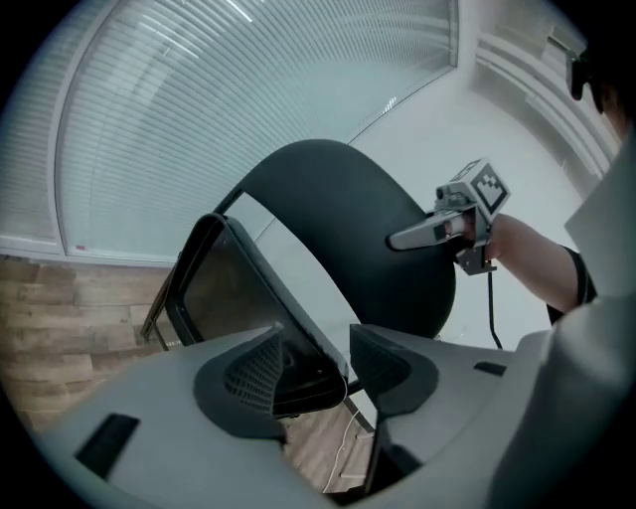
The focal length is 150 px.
The surface at x=252, y=229 or the surface at x=382, y=304: which one is farther away from the camera?
[A] the surface at x=382, y=304
[B] the surface at x=252, y=229
Answer:
[B] the surface at x=252, y=229
From the camera's point of view, is the surface at x=205, y=207 or the surface at x=266, y=236 farther away?
[A] the surface at x=205, y=207
[B] the surface at x=266, y=236
Answer:
[B] the surface at x=266, y=236
Tell me which of the surface at x=378, y=205 and the surface at x=263, y=234 sits nearer to the lens.
[A] the surface at x=263, y=234
[B] the surface at x=378, y=205
Answer:
[B] the surface at x=378, y=205
how far apart the surface at x=263, y=234 and the surface at x=382, y=304
[A] 102 cm
[B] 63 cm
Answer:
[A] 102 cm
From this vantage point, how far off is the surface at x=214, y=163?
[A] 49 cm
[B] 29 cm
[C] 84 cm
[D] 143 cm
Answer:
[A] 49 cm
For the log: distance between the surface at x=214, y=163 and the surface at x=378, y=205?
[A] 11 cm
[B] 20 cm
[C] 67 cm
[D] 36 cm
Answer:
[C] 67 cm
